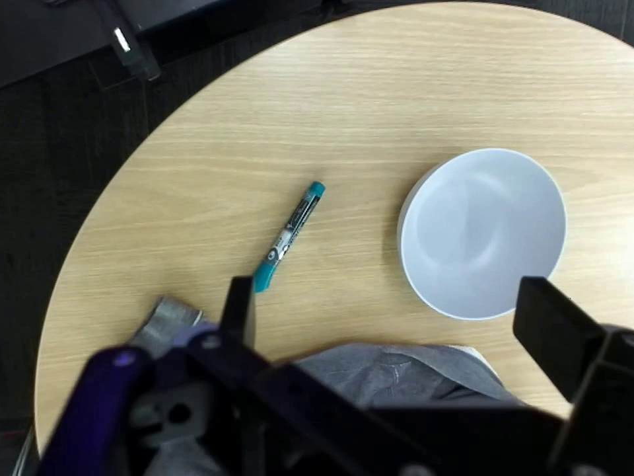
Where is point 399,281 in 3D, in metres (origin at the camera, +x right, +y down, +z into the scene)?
(0.090, 0.048, 0.539)

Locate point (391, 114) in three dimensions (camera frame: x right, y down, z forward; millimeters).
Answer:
(74, -124, 488)

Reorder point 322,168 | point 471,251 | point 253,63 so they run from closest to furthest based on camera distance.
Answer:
point 253,63, point 322,168, point 471,251

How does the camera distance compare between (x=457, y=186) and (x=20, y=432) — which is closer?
(x=457, y=186)

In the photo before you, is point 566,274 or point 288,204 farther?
point 566,274

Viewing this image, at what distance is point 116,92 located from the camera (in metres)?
1.082

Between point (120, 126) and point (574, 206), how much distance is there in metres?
0.950

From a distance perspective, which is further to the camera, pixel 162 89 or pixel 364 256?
pixel 162 89

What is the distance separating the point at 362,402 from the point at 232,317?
45.8 cm

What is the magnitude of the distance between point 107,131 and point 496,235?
91.7 cm

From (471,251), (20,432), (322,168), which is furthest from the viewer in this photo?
(20,432)

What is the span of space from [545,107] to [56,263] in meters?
1.088

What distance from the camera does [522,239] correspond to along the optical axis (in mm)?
515

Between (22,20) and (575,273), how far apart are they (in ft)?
2.004

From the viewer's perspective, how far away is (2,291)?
44.64 inches

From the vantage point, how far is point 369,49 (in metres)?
0.466

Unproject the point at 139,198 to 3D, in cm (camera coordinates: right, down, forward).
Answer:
(-17.4, -3.8, 46.4)

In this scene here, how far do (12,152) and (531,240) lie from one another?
1083mm

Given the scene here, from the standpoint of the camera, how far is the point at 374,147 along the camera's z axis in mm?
494

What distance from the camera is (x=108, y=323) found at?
1.603 ft

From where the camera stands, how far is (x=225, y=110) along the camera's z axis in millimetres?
460

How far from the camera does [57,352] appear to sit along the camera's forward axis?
48.5 cm

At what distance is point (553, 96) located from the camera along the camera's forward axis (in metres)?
0.510
